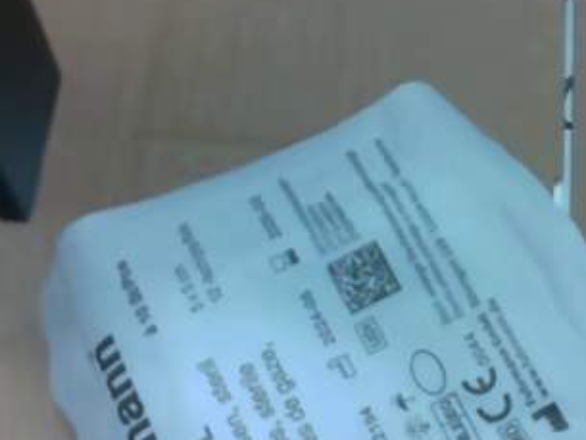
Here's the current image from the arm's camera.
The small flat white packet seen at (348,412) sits 16.5 centimeters from the camera.
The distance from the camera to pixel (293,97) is 21.6 centimeters.
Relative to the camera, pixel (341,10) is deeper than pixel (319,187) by 4.6 centimeters.
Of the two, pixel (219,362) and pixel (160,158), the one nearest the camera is pixel (219,362).
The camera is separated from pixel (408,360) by 16.7 centimeters.
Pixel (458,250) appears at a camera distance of 17.1 centimeters.
